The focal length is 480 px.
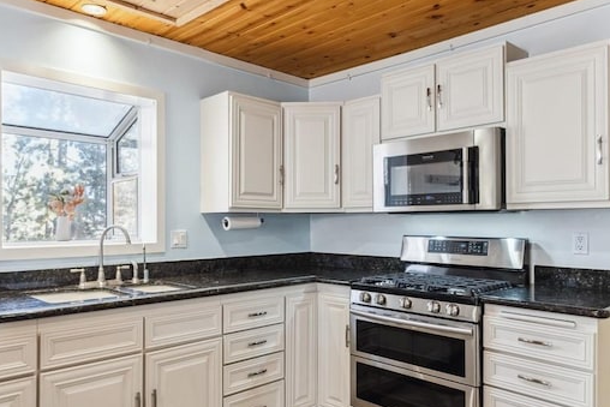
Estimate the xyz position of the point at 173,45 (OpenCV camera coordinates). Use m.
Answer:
(-0.84, -1.01, 3.06)

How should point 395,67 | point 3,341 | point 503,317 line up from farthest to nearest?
point 395,67, point 503,317, point 3,341

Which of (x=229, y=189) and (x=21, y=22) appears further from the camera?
(x=229, y=189)

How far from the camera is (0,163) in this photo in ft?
7.56

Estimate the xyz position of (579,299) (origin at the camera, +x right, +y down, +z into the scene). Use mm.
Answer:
(1222, 431, 2216)

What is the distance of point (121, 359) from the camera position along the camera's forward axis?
2.10 m

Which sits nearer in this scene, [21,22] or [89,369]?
[89,369]

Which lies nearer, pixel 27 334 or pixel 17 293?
pixel 27 334

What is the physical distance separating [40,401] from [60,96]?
68.7 inches

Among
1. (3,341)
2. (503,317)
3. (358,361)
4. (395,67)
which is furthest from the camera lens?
(395,67)

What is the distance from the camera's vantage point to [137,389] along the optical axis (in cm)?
215

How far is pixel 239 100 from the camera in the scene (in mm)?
3093

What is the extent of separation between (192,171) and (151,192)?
33 centimetres

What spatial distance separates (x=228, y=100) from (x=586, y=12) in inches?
79.4

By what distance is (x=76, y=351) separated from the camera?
1.96 metres

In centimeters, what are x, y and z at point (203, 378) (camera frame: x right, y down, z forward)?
(-52, 90, 242)

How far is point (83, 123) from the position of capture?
293cm

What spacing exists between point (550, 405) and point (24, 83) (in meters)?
2.97

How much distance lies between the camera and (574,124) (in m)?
2.37

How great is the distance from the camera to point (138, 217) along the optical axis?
9.82ft

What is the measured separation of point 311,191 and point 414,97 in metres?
0.93

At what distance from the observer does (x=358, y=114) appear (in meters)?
3.32

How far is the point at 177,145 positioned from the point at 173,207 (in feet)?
1.30
